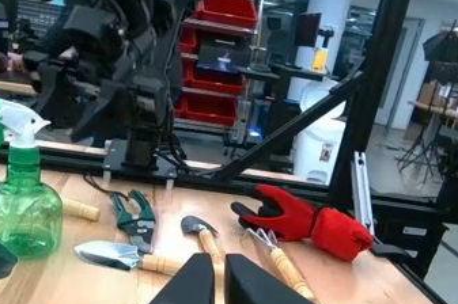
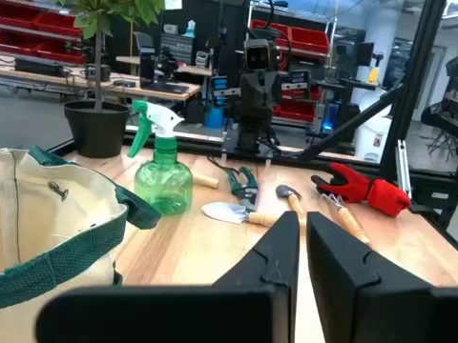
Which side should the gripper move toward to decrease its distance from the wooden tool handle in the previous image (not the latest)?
left
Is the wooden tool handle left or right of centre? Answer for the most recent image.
right
